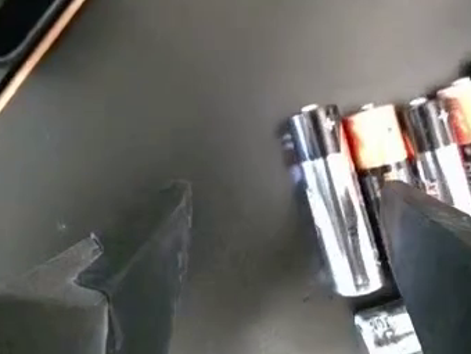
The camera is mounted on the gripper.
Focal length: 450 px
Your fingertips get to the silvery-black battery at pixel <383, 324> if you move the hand 2.5 centimetres to the right, 3.0 centimetres down and 0.8 centimetres back.
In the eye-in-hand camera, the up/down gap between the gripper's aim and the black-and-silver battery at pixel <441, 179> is 0.3 centimetres up.
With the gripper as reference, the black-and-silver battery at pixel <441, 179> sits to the right.
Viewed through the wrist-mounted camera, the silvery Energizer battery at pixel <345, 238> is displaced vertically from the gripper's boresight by 0.9 centimetres down.
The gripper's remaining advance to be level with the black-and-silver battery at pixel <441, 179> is 0.6 centimetres.
